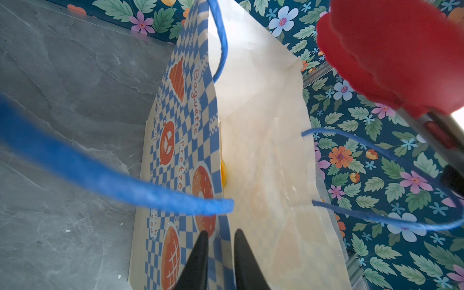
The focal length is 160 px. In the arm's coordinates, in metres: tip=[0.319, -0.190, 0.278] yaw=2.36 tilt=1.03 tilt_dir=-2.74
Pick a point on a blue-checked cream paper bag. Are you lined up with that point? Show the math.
Blue-checked cream paper bag: pixel (255, 101)
Going straight down, the gripper lands at: (145, 233)
Gap right in the image ~ 0.110 m
Gap up in the image ~ 0.193 m
Image right, in the arm's axes = (cos(yaw), sin(yaw)) = (cos(2.36), sin(2.36)) = (-0.710, 0.704)
Image up, in the arm's axes = (-sin(yaw), cos(yaw)) = (-0.704, -0.710)
Move = gap right * image right + gap up * image up = 0.110 * (-0.710, 0.704) + 0.193 * (-0.704, -0.710) = (-0.214, -0.060) m
Target = tip + move = (0.319, -0.190) + (-0.214, -0.060) = (0.105, -0.250) m
Distance to move = sqrt((-0.214)**2 + (-0.060)**2) = 0.222 m
Lined up (within 0.02 m)? 0.222 >= 0.02, so no
